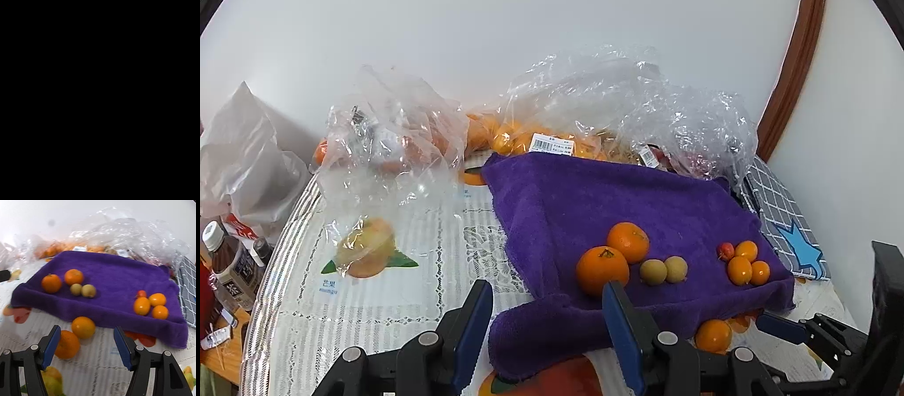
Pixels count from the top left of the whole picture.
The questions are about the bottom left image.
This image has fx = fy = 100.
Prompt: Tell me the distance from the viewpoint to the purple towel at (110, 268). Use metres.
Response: Looks like 0.296m.

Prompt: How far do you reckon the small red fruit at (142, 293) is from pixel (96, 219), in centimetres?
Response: Around 35.5cm.

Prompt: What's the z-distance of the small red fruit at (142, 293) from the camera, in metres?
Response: Roughly 0.200m from the viewpoint.

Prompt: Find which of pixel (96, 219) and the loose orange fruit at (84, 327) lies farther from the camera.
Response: I'd go with pixel (96, 219).

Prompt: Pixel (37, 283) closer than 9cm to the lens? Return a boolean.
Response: false

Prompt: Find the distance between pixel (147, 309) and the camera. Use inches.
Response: Its depth is about 6.6in.

